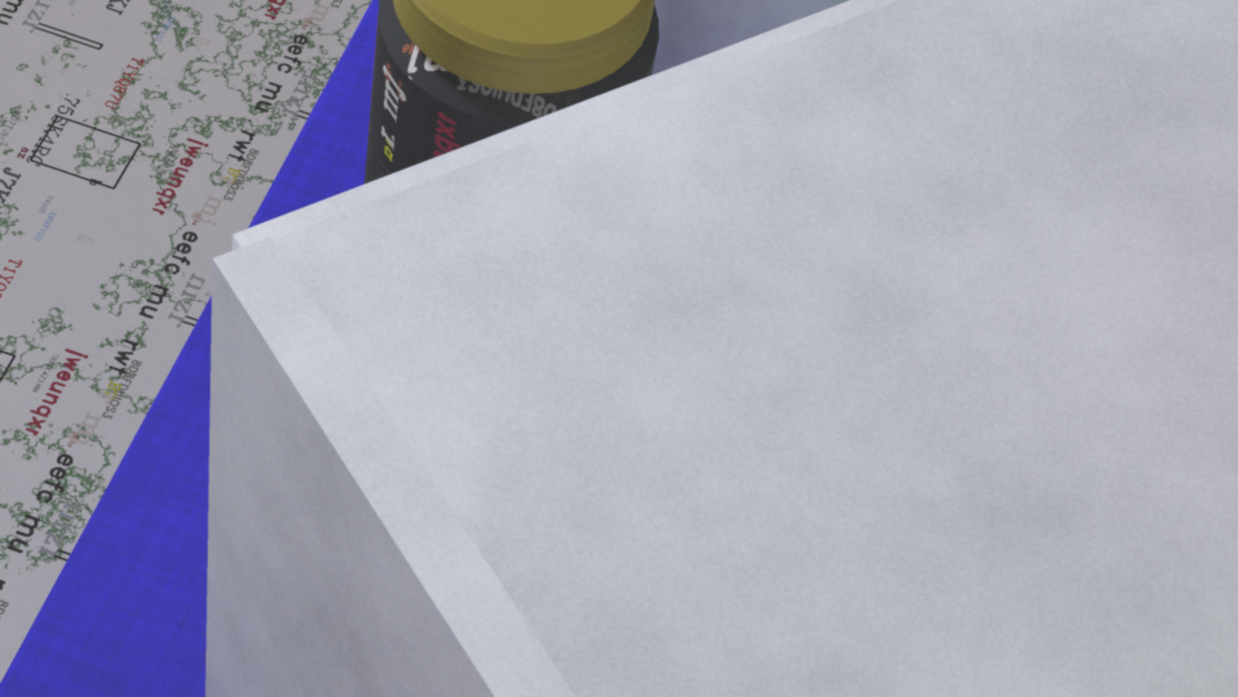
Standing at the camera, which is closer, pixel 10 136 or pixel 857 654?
pixel 857 654

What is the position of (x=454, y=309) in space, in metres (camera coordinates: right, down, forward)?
(-0.028, -0.007, 0.480)

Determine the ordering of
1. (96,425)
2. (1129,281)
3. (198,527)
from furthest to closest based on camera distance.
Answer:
(96,425), (198,527), (1129,281)

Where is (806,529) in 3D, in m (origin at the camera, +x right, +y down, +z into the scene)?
(0.031, 0.030, 0.462)

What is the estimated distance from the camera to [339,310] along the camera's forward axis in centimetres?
47.7

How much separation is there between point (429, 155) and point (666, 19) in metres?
0.110

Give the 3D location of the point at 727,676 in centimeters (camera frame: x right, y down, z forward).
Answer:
(1.7, 5.1, 44.4)

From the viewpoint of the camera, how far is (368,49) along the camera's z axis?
75.5 cm

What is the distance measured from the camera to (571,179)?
1.642 ft

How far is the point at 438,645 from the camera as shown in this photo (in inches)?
17.73

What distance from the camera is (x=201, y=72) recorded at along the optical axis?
182.8 cm

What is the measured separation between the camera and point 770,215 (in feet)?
1.645

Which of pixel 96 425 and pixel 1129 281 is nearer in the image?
pixel 1129 281

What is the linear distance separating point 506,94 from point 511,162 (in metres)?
0.089

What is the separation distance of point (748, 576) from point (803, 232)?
74 mm

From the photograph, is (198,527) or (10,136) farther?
(10,136)

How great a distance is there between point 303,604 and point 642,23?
15.3 cm

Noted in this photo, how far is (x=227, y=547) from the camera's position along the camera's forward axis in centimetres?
53.9

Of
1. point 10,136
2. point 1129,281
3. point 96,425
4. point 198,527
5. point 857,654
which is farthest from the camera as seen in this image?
point 10,136

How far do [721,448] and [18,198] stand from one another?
134.1cm

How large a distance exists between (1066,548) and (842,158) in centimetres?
8.8

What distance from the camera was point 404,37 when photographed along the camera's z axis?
1.953 feet

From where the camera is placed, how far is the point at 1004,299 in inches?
19.55
